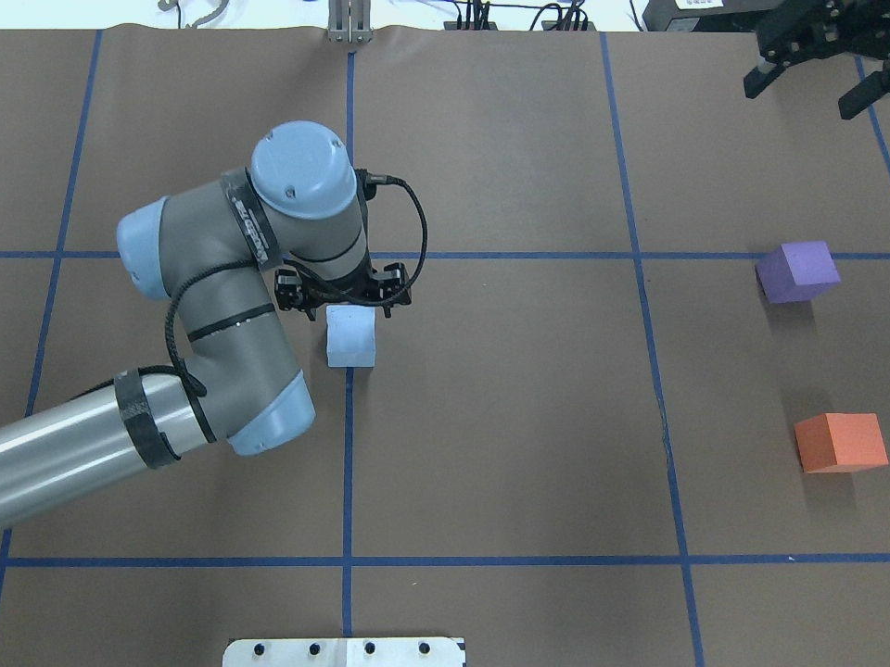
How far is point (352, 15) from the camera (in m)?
0.984
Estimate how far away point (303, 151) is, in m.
0.488
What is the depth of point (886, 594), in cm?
75.8
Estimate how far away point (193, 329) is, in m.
0.516
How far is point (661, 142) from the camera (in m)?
0.975
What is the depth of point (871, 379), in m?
0.849
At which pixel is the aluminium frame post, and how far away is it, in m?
(349, 20), 0.992 m
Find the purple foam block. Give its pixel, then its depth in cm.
(790, 271), 83.7 cm
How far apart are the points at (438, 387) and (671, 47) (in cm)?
68.8
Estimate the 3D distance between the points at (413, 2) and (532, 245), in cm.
59.5
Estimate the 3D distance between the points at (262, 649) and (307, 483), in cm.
18.7
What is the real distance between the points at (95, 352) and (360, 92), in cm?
54.8
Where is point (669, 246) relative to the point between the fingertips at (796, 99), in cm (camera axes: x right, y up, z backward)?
6.0, -7.8, -35.7
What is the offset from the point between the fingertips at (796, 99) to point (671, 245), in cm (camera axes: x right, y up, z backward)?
6.3, -7.5, -35.8
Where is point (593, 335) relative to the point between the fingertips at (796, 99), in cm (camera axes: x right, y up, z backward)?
-6.3, -20.2, -31.1
